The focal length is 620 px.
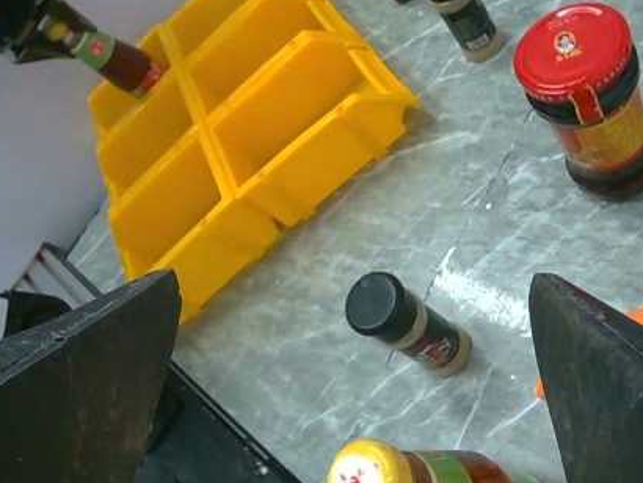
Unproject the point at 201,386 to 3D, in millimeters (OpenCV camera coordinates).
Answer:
(-109, 132, 582)

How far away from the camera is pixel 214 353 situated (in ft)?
1.934

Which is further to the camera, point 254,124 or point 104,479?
point 254,124

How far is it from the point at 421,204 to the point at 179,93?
0.328 metres

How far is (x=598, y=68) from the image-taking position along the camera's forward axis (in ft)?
1.032

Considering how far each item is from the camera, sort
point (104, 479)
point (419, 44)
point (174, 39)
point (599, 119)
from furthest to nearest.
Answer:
point (174, 39) > point (419, 44) > point (599, 119) > point (104, 479)

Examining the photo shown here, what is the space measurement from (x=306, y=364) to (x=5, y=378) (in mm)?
444

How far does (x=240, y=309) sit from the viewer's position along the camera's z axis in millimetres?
593

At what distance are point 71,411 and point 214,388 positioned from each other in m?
0.484

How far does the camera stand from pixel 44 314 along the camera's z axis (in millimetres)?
558

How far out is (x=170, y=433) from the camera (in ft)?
1.885

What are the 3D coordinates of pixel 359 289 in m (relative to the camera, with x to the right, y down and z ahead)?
(0.024, 0.029, 0.386)

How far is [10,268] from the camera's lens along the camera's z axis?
0.842 metres

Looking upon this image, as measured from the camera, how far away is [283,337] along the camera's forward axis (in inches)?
21.60

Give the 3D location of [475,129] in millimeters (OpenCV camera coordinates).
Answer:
(133, -97, 519)

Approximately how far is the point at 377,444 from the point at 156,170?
0.449 m

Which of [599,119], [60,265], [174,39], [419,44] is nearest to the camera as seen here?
[599,119]

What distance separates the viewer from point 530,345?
414 mm

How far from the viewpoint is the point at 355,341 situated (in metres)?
0.502

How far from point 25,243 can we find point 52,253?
0.120ft

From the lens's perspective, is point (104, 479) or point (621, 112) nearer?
point (104, 479)

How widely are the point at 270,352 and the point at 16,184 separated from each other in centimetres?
46.0

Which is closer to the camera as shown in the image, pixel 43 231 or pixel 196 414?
pixel 196 414
